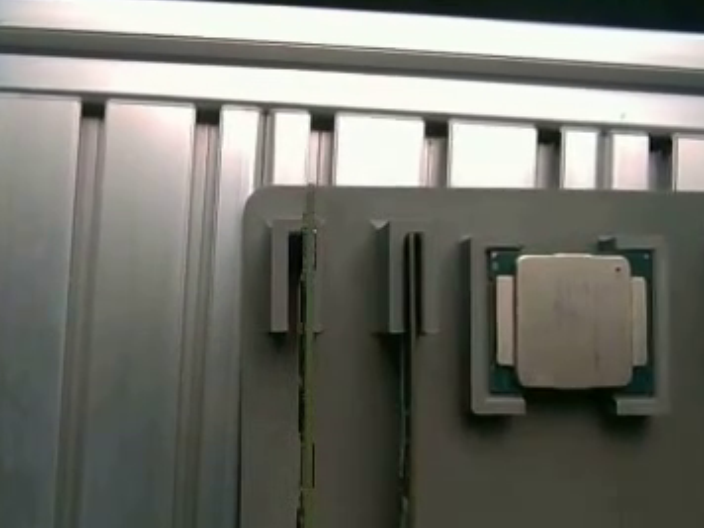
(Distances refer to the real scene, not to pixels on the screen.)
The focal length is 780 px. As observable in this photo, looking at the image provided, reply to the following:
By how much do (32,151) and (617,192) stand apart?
20.2 cm

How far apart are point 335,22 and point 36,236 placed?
0.13m

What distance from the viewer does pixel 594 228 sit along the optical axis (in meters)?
0.28

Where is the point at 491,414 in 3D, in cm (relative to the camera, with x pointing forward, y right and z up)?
(26.4, 4.6, -5.0)

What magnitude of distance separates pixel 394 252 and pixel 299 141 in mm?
56

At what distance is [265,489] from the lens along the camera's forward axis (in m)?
0.25

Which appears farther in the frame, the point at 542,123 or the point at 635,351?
the point at 542,123

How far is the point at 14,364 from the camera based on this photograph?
252 mm

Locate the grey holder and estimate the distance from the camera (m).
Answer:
[527, 511], 0.263 m

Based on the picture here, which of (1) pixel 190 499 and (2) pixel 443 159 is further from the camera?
(2) pixel 443 159

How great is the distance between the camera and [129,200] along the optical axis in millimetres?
262

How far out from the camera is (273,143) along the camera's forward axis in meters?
0.27

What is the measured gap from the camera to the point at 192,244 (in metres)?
0.26

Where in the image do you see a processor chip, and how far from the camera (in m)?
(572, 323), 0.257 m

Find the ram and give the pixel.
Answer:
(309, 408)

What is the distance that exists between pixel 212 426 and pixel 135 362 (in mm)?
34

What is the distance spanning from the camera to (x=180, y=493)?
25.4cm

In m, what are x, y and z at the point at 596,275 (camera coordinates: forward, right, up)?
(0.259, 0.078, -0.004)

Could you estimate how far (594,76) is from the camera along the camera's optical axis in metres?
0.29
